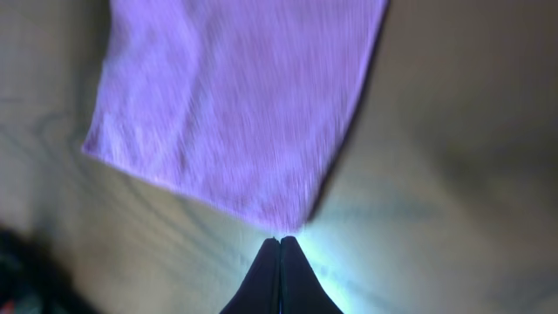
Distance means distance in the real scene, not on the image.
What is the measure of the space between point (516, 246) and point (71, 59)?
0.465 meters

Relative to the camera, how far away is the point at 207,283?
22.6 cm

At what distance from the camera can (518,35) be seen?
0.139 m

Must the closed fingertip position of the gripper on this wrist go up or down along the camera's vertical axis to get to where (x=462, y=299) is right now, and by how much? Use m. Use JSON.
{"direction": "down", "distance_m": 0.039}

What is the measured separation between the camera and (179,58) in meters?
0.256

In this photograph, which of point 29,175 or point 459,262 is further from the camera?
point 29,175

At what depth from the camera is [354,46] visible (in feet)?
0.581

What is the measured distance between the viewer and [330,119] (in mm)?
183

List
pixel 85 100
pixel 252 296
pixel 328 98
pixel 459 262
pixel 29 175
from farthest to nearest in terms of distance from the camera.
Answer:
pixel 29 175 > pixel 85 100 > pixel 328 98 > pixel 459 262 > pixel 252 296

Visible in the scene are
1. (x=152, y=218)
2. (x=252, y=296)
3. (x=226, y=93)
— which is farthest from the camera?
(x=152, y=218)

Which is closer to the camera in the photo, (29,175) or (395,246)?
(395,246)

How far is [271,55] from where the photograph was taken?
0.207 meters

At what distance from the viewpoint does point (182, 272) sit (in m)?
0.241

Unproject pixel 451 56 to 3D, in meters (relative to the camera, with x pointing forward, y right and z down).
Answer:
(0.152, 0.095, -0.054)

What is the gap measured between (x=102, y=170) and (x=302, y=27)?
260 mm

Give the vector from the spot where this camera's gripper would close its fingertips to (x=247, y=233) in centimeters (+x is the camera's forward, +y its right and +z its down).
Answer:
(11.5, -2.1, 2.3)

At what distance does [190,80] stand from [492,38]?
213mm

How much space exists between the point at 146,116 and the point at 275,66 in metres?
0.146

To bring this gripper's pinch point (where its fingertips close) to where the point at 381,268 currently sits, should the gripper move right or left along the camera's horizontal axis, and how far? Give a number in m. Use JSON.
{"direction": "right", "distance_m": 0.061}

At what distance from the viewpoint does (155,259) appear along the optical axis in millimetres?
259

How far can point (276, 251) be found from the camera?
0.270 ft

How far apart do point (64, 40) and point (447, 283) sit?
48.1 cm

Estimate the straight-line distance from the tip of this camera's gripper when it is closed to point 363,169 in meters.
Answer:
0.097

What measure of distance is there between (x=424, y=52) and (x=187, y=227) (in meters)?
0.215

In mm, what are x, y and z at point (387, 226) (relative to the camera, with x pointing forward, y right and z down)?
(163, 64, 41)

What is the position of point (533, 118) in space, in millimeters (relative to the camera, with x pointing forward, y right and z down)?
(134, 123, -18)

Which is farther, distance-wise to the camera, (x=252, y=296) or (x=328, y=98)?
(x=328, y=98)
